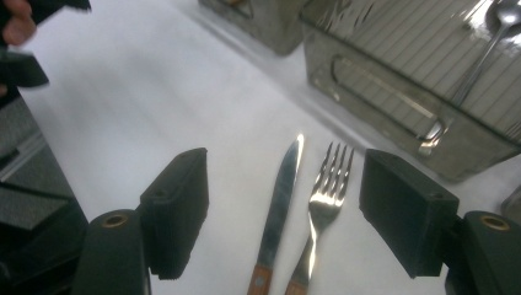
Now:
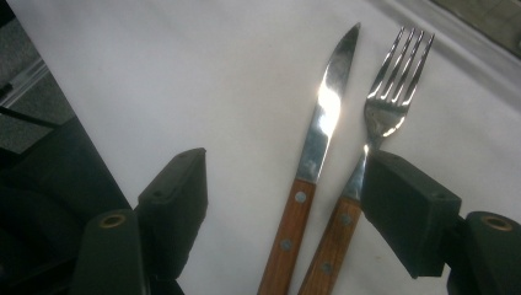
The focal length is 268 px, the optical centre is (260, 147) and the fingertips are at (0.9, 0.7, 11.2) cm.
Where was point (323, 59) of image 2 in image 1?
[277, 162]
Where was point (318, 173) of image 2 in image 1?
[274, 259]
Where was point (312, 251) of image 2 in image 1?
out of view
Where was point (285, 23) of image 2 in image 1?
[248, 133]
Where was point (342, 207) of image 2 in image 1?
[290, 290]
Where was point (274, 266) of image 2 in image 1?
out of view
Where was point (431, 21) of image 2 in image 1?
[358, 131]
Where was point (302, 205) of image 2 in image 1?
[261, 289]
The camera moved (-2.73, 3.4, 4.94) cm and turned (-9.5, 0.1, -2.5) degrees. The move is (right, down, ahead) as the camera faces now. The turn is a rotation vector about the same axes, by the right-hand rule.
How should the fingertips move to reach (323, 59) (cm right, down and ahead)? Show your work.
Same point in image 1: (277, 162)
Lens distortion: small
Corrected for the turn = (277, 162) rotated by (9.5, -0.1, 2.5) degrees = (277, 118)
Disparity in y = 118 − 59 = 59 px
Pixels from centre = 118 − 147 = -29 px
Depth = (focal length × move down − pixels from centre × move ahead) ÷ disparity = (268 × 3.4 − (-29) × 4.94) ÷ 59 = (911.2 − (-143.26)) ÷ 59 = 1054.46 ÷ 59 = 17.9 cm
Right of the camera = (x − centre x) × depth ÷ focal length = (323 − 260) × 17.9 ÷ 268 = 4.2 cm
Down from the camera = (y − centre y) × depth ÷ focal length = (59 − 147) × 17.9 ÷ 268 = -5.9 cm
Offset = (right, down, depth) − fingertips = (4.2, -5.9, 17.9) − (0.9, 0.7, 11.2) = (3.3, -6.6, 6.7) cm
Would closing now pinch that exact spot? no
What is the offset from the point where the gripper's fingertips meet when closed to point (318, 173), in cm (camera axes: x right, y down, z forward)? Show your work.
Same point in image 1: (274, 259)
Lens distortion: small
Corrected for the turn = (274, 259) rotated by (9.5, -0.1, 2.5) degrees = (269, 210)
Disparity in x = 269 − 318 = -49 px
Pixels from centre = 269 − 260 = 9 px
Depth = (focal length × move right − pixels from centre × move ahead) ÷ disparity = (268 × (-2.73) − 9 × 4.94) ÷ (-49) = (-731.64 − 44.46) ÷ (-49) = -776.1 ÷ (-49) = 15.8 cm
Right of the camera = (x − centre x) × depth ÷ focal length = (318 − 260) × 15.8 ÷ 268 = 3.4 cm
Down from the camera = (y − centre y) × depth ÷ focal length = (173 − 147) × 15.8 ÷ 268 = 1.5 cm
Offset = (right, down, depth) − fingertips = (3.4, 1.5, 15.8) − (0.9, 0.7, 11.2) = (2.5, 0.8, 4.6) cm
Would closing now pinch that exact spot? no
